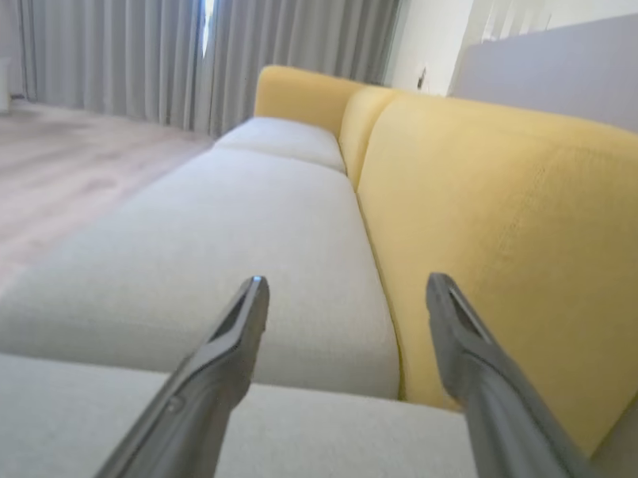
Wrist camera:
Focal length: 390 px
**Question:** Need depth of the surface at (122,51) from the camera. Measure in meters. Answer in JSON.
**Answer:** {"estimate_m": 3.26}

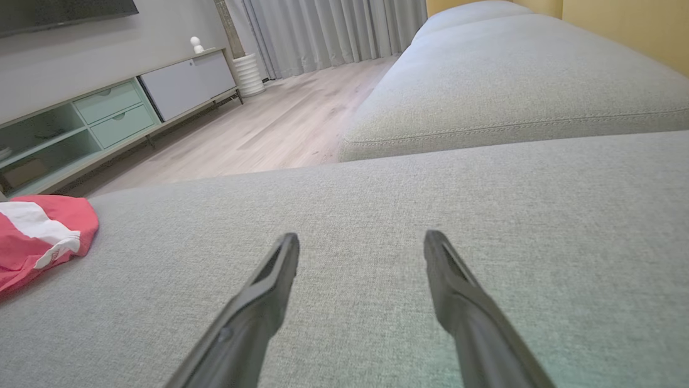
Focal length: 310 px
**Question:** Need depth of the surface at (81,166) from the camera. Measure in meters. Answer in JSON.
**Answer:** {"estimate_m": 1.74}

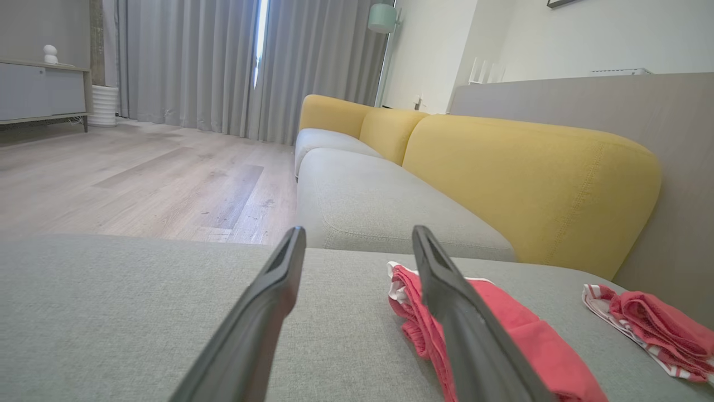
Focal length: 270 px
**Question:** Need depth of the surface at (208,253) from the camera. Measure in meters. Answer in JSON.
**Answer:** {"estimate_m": 0.36}

